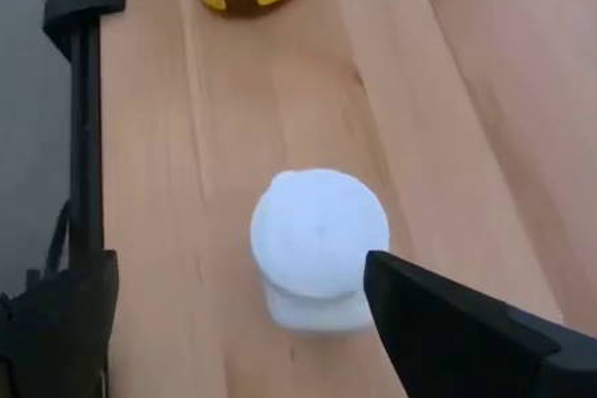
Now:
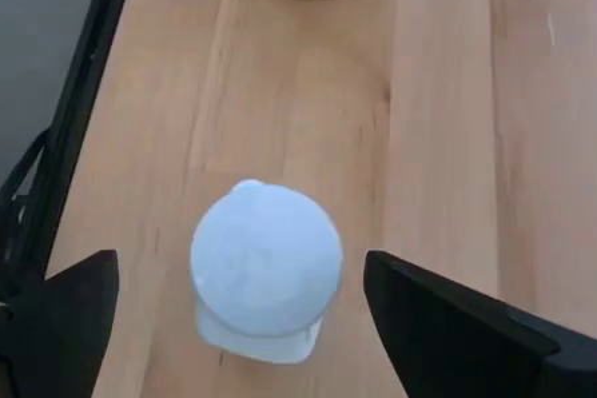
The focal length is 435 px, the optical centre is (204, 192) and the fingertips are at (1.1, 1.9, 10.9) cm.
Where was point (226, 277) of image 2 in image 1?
[293, 258]
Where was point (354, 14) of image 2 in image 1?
[305, 19]
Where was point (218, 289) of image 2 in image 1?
[288, 269]
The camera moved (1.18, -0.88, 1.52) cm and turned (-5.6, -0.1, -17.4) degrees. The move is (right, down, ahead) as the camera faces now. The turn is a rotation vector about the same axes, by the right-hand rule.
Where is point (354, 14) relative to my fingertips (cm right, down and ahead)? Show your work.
Match in image 1: (305, 19)
Lens distortion: small
With the camera's turn undone = (305, 19) rotated by (5.6, 0.1, 17.4) degrees = (366, 9)
Disparity in x = 366 - 354 = 12 px
Pixels from centre = 366 - 204 = 162 px
Depth = (focal length * move right - pixels from centre * move ahead) / disparity = (435 * 1.18 - 162 * 1.52) / 12 = (513.3 - 246.24) / 12 = 267.06 / 12 = 22.3 cm
Right of the camera = (x - centre x) * depth / focal length = (354 - 204) * 22.3 / 435 = 7.7 cm
Down from the camera = (y - centre y) * depth / focal length = (14 - 192) * 22.3 / 435 = -9.1 cm
Offset = (right, down, depth) - fingertips = (7.7, -9.1, 22.3) - (1.1, 1.9, 10.9) = (6.6, -11.0, 11.4) cm
Between the fingers? no
